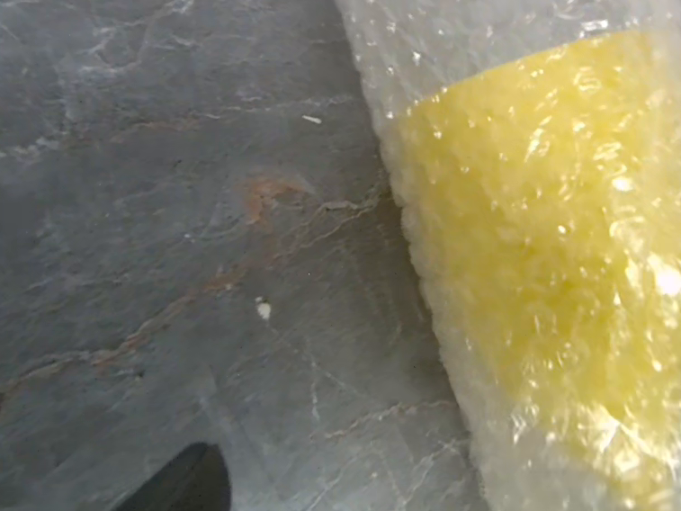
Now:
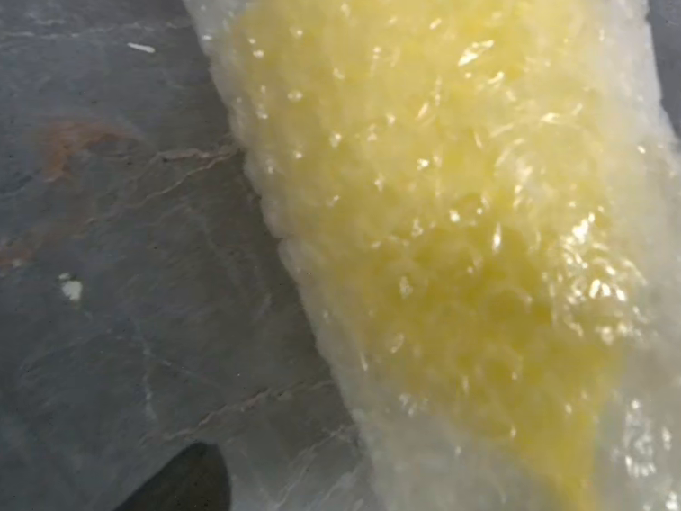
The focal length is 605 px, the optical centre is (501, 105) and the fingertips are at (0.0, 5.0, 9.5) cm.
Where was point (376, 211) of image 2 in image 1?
[520, 263]
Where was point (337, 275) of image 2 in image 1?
[482, 310]
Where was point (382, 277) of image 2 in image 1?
[520, 314]
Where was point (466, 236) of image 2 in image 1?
[590, 287]
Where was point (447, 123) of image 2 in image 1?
[581, 201]
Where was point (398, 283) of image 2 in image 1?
[533, 320]
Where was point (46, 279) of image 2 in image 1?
[247, 300]
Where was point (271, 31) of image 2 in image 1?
[450, 120]
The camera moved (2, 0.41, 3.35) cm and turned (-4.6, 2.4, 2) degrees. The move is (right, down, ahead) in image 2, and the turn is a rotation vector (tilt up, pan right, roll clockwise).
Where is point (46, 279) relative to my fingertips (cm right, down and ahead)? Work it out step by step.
Match in image 1: (247, 300)
Lens distortion: small
Corrected for the turn = (247, 300) rotated by (4.6, -2.4, -2) degrees = (229, 260)
Shift in x = 229 - 46 = 183 px
Pixels from centre = 229 - 501 = -272 px
Depth = (focal length · move right - pixels from centre · move ahead) / shift = (605 · 2 - (-272) · 3.35) / 183 = (1210 - (-911.2)) / 183 = 2121.2 / 183 = 11.6 cm
Right of the camera ≈ -8.8 cm
Down from the camera ≈ 3.1 cm
From the fingertips = (right, down, depth) - fingertips = (-8.8, 3.1, 11.6) - (0.0, 5.0, 9.5) = (-8.8, -1.9, 2.1) cm
If I closed now, would that point be between the fingertips? no
